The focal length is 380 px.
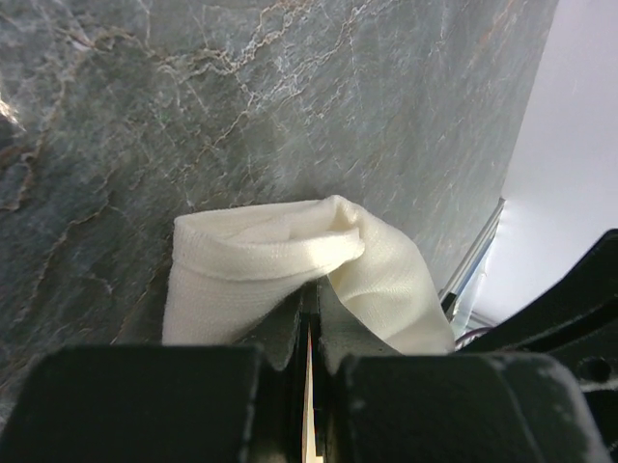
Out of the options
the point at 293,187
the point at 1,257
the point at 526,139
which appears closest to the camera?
the point at 1,257

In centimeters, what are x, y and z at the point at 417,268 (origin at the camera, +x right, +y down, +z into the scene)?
(4.6, 1.6, 16.8)

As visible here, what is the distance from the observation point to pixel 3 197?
2.54 inches

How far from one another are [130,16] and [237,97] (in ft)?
0.103

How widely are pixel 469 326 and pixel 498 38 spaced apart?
63.4cm

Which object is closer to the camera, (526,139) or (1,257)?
(1,257)

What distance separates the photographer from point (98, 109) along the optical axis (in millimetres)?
72

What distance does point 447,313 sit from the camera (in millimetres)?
468

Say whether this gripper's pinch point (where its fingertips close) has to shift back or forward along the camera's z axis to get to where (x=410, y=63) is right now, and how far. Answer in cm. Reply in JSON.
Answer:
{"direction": "forward", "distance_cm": 2.0}

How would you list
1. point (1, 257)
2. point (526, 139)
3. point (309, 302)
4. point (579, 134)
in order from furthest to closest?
point (526, 139)
point (579, 134)
point (309, 302)
point (1, 257)

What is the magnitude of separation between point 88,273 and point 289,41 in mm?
79

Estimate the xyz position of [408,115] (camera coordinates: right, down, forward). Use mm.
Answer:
(47, -58, 187)

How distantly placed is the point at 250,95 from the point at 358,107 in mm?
58

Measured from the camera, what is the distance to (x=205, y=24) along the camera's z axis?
83mm

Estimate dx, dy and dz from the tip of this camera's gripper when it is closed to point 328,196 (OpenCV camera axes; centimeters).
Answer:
(0.7, -3.3, 0.4)

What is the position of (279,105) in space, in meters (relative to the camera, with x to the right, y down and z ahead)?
(-0.010, -0.038, 0.111)

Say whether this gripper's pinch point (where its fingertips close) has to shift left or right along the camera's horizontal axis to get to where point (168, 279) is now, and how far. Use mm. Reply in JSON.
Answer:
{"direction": "left", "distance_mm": 37}

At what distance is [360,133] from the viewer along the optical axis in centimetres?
15.5

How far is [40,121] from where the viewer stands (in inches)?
2.55

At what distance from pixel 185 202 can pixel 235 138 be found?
0.022m

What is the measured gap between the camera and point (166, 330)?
0.105 metres

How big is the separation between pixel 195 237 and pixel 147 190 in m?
0.017

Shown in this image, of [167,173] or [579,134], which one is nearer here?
[167,173]

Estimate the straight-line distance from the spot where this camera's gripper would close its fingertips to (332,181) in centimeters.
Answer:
4.0

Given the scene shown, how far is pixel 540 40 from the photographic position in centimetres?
37.9

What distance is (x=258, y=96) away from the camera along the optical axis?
0.103 metres

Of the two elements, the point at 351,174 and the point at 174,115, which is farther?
the point at 351,174
